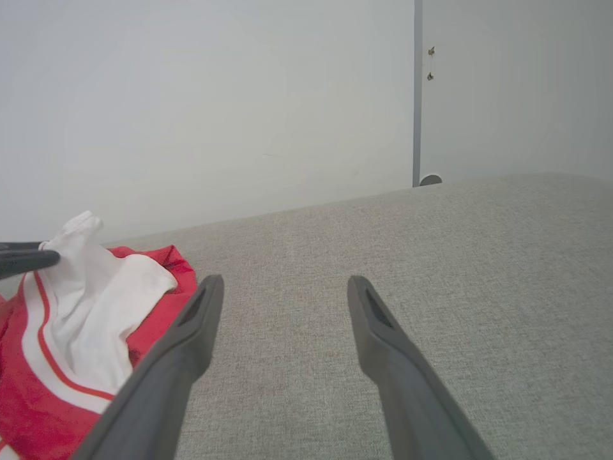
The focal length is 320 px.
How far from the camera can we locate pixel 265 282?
270 mm

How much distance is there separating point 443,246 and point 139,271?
252 millimetres

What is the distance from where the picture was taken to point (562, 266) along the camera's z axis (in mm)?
240

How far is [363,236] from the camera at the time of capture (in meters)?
0.310

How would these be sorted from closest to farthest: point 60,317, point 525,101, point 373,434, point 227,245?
point 373,434 < point 60,317 < point 227,245 < point 525,101

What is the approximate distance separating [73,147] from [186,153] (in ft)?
0.634

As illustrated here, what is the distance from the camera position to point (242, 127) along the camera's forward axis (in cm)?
53.1

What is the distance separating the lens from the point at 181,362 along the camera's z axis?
0.245 ft

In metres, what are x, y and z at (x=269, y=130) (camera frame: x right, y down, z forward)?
(-0.063, -0.171, 0.539)

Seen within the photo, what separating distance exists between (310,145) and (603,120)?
1.869 ft

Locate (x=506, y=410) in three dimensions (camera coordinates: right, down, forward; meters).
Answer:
(0.101, 0.091, 0.165)

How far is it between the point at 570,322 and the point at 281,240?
0.753 feet

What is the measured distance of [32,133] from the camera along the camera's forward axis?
0.489 metres

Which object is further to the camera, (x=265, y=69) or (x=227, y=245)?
(x=265, y=69)

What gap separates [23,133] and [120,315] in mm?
497

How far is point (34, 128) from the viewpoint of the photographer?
0.486 meters

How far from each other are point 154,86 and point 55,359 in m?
0.437

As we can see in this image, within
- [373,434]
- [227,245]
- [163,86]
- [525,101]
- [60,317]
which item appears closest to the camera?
[373,434]

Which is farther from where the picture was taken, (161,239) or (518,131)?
(518,131)

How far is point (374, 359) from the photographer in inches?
3.24

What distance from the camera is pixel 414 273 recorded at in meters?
0.256

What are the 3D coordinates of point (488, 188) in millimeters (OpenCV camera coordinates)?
(204, -47, 370)

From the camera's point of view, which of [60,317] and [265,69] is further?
[265,69]
